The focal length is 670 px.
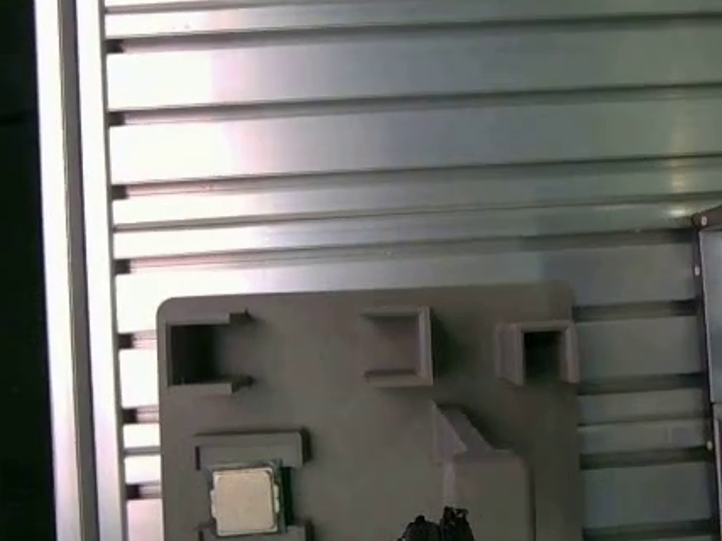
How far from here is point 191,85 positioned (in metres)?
0.369

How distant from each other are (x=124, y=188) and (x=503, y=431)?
9.52 inches

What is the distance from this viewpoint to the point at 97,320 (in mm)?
363

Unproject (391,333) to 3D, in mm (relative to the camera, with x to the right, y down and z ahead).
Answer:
(16, 33, 351)

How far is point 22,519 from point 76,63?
1091 mm

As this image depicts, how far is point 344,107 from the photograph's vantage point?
0.367 m

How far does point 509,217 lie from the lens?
1.180ft

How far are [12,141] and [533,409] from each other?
1.204 m

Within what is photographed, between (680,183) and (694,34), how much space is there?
8.4 cm

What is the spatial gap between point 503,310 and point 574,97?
125 mm

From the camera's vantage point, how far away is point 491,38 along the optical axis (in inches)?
14.39

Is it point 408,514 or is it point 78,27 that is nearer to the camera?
point 408,514

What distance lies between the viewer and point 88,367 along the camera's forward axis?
1.202 feet

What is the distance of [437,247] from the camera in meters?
0.361

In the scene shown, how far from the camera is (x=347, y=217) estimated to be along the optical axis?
14.29 inches

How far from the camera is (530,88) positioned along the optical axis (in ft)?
1.190

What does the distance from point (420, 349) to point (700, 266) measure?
16.3 cm

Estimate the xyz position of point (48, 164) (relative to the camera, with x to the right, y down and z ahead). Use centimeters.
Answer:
(-16.8, -5.7, 37.0)

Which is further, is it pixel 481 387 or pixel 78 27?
pixel 78 27

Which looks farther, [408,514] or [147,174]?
[147,174]

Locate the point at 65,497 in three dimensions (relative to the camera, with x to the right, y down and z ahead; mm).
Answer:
(-156, 121, 359)
